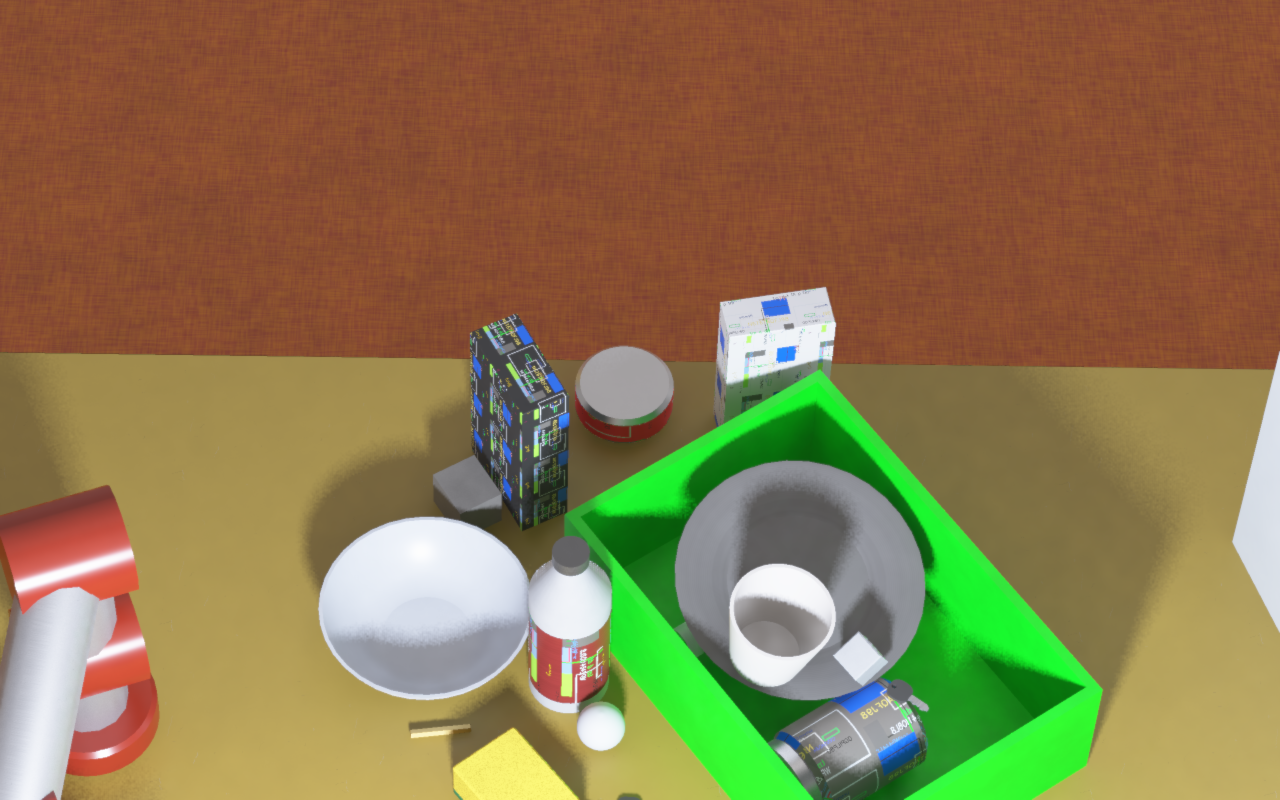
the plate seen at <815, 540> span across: 0.21 meters
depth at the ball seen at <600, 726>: 3.48 meters
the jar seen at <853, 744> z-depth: 3.42 meters
